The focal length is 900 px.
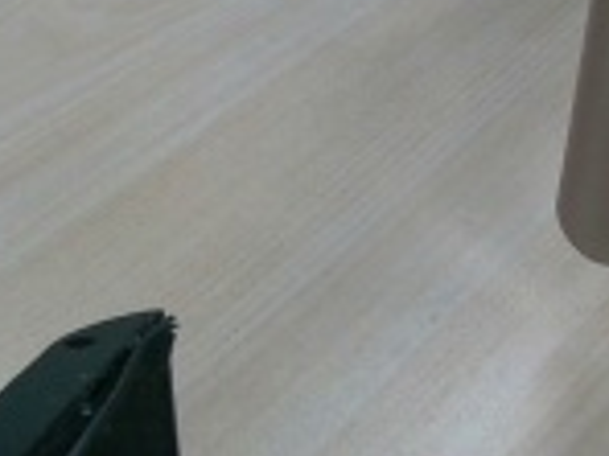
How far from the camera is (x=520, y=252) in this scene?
0.607 ft

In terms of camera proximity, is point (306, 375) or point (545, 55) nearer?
point (306, 375)

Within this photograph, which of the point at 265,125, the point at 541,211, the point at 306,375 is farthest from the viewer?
the point at 265,125

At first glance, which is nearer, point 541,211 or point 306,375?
point 306,375

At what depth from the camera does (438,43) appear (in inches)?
9.31

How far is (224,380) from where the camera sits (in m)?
0.173

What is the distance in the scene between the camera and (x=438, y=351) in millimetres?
171

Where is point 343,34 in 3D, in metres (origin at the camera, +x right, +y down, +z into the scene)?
(0.011, -0.051, 0.243)

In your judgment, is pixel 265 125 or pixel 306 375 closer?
pixel 306 375

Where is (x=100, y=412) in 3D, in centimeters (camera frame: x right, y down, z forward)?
(-1.7, 1.6, 7.9)

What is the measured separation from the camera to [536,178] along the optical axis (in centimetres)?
19.9

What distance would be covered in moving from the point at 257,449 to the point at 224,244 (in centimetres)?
5.1

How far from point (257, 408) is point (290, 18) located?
12.3 centimetres

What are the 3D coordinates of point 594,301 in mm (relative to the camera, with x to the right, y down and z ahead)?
(59, 15, 174)

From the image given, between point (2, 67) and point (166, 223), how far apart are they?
0.078 m

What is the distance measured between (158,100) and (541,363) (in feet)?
0.392

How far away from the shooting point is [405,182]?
0.666 feet

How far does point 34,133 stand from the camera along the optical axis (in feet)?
0.753

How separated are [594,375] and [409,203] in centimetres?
5.8

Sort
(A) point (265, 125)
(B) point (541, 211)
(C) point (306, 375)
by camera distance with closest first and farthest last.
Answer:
(C) point (306, 375)
(B) point (541, 211)
(A) point (265, 125)

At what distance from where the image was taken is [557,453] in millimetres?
152

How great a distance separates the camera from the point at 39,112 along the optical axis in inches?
9.23

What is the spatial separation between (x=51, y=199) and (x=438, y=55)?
0.101m
